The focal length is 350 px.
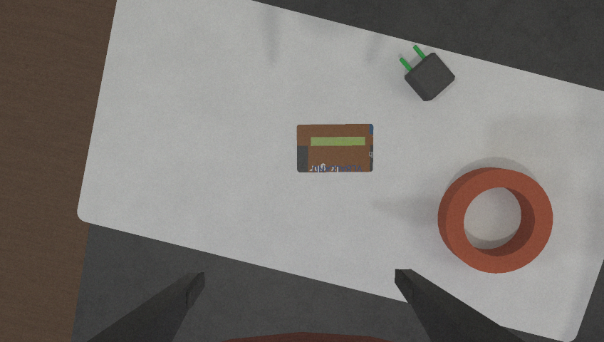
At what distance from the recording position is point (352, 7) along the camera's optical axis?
0.379 metres

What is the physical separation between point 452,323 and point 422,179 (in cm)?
31.6

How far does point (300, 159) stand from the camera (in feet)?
1.295

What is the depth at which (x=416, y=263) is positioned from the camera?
40.6 cm

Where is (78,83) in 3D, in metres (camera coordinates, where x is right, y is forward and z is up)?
(-0.803, 1.251, 0.314)

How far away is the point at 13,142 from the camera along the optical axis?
1.276 meters

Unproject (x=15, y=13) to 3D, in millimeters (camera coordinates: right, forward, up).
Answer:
(-1013, 1230, 555)

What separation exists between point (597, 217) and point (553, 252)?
0.062 metres

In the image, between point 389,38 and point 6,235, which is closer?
point 389,38

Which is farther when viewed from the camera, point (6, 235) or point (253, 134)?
point (6, 235)

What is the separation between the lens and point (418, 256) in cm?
40.5

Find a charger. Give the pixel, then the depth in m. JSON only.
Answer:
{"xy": [428, 75], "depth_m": 0.360}

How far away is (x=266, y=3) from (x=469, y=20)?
221 millimetres

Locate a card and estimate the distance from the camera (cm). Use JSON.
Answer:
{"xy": [335, 148], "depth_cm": 39.3}

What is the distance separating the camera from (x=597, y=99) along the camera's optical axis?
38.4 cm

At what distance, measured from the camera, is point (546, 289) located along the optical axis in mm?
407

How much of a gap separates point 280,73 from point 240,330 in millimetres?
306

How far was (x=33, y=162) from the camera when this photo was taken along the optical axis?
1.282m
